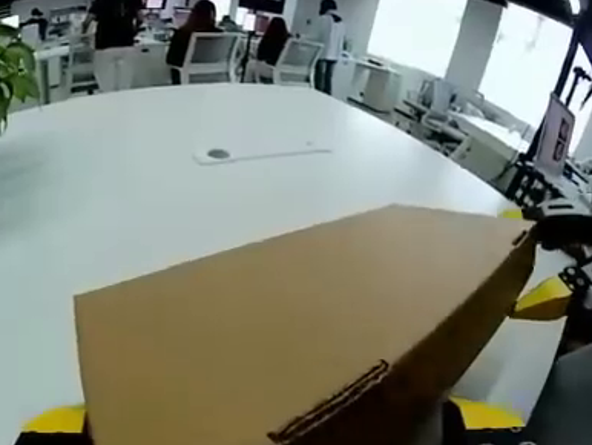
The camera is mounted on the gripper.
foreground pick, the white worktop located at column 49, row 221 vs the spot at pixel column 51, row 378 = spot at pixel column 51, row 378
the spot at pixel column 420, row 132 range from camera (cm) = 401.5
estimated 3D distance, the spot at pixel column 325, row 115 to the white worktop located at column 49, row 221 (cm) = 77.7
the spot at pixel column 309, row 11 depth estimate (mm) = 5780
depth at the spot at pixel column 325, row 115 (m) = 0.920
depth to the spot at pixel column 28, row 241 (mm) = 291
